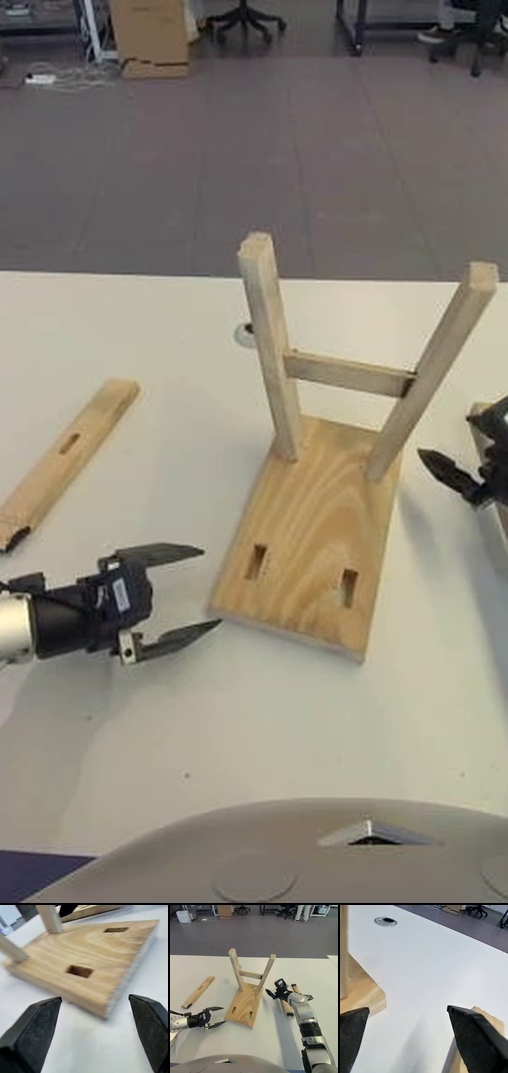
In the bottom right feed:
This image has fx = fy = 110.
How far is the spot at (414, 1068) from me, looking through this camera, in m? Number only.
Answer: 0.102
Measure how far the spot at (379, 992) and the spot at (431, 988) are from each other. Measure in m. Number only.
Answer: 0.080
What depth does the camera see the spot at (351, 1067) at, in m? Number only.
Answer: 0.065
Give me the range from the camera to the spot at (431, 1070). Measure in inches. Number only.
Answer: 4.1
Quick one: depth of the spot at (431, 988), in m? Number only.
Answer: 0.177
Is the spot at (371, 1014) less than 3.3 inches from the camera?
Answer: nope
